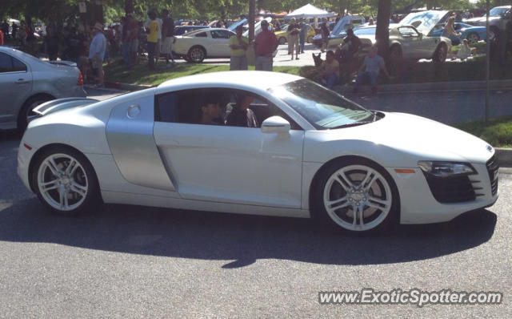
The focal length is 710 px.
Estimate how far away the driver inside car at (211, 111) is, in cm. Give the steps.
Edge pixels: (212, 93), (212, 125)
Actual size ≈ 29.2 cm
Apparent size = 125 - 93 = 32 px
Depth = focal length * actual size / apparent size = 710 * 29.2 / 32 = 647.9 cm
